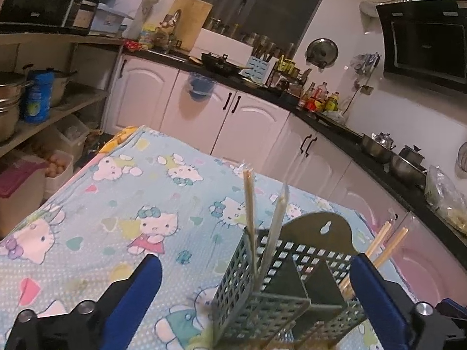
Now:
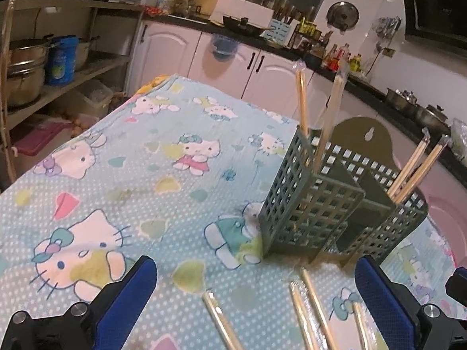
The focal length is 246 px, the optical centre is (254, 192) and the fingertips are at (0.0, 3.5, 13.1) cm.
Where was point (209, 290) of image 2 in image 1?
out of view
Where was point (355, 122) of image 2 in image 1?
[308, 218]
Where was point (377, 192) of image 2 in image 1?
[329, 286]
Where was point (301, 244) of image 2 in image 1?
[250, 337]
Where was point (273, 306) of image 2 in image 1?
out of view
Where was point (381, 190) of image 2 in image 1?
[333, 283]
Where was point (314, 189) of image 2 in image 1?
[256, 303]
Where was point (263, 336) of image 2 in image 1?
out of view
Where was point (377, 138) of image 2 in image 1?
[334, 230]
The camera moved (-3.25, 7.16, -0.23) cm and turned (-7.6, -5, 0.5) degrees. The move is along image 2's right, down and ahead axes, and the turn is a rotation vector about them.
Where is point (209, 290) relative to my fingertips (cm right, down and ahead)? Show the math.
Same point in image 1: out of view, so can't triangulate
Estimated depth ~ 19.8 cm
Right of the camera ~ -3.9 cm
Down from the camera ~ 8.4 cm
From the fingertips = (right, down, depth) - fingertips = (-3.9, 8.4, 19.8) - (0.0, 3.5, 13.1) = (-3.9, 4.9, 6.7) cm
Between the fingers? no
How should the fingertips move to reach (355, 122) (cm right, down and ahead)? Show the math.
Same point in image 1: (308, 218)
Lens distortion: too large to triangulate
Estimated depth ~ 24.7 cm
Right of the camera ~ 11.2 cm
Down from the camera ~ -7.7 cm
From the fingertips = (right, down, depth) - fingertips = (11.2, -7.7, 24.7) - (0.0, 3.5, 13.1) = (11.2, -11.2, 11.6) cm
Between the fingers? no
